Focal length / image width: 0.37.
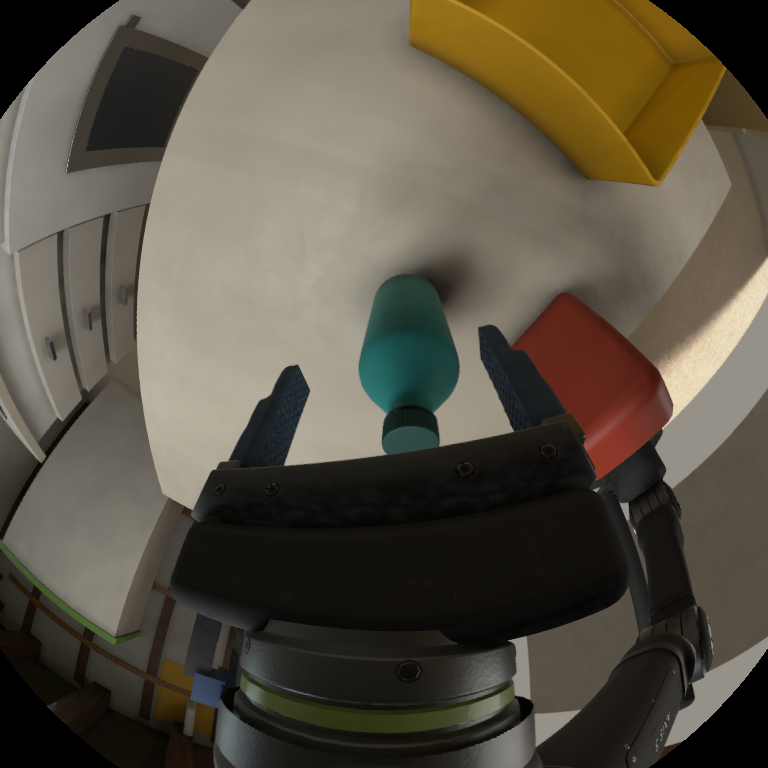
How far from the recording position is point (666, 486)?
36.1cm

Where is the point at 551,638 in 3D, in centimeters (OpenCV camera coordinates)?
(280.9, 426.7, 270.6)

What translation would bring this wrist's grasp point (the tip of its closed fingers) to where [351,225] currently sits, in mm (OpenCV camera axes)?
(-38, -163, 124)

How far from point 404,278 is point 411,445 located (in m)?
0.20

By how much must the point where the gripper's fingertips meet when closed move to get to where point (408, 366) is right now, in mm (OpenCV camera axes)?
(14, 2, 27)

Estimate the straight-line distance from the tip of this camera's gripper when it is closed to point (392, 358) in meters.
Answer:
0.03

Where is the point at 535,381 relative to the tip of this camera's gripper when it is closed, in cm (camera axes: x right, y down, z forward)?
(5.4, 1.2, -5.9)

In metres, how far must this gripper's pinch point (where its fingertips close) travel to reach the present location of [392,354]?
0.03

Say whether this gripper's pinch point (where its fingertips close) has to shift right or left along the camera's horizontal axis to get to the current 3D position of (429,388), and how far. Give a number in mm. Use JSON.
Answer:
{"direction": "right", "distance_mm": 27}

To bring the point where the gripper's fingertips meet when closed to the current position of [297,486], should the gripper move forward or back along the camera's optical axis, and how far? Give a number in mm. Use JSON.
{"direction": "back", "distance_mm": 86}

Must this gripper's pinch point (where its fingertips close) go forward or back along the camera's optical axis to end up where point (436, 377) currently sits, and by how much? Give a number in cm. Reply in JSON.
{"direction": "forward", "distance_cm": 3.0}

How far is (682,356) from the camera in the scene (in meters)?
1.19

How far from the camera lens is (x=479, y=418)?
444 mm

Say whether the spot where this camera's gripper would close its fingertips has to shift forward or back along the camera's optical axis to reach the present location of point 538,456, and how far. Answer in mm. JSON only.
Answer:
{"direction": "back", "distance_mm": 97}

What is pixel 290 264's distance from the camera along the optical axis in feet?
1.01

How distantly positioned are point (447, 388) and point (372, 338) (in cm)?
6.5

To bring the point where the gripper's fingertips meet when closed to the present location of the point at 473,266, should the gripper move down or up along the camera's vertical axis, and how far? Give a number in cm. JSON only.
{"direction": "up", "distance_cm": 12.4}

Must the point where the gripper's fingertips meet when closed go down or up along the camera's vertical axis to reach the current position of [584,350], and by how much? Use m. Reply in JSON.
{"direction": "up", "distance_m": 0.020}

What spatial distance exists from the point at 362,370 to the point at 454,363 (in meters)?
0.07

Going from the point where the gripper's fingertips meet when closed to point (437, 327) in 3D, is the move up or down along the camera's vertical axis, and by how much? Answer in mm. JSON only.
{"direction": "up", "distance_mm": 29}
